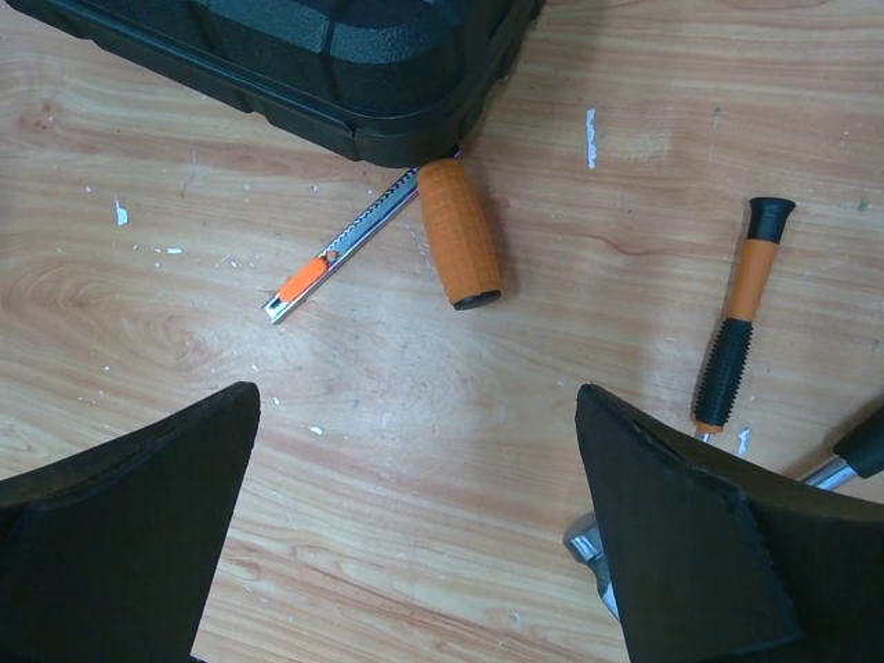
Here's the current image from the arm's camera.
Input: Would a person facing the camera see the orange handle at <459, 234> to the right of the screwdriver at <725, 365>?
Output: Yes.
Input: Seen from the camera, in which direction would pushing the orange handle at <459, 234> sideways never bring it nearer to the screwdriver at <725, 365>: right or left?
Output: Left.
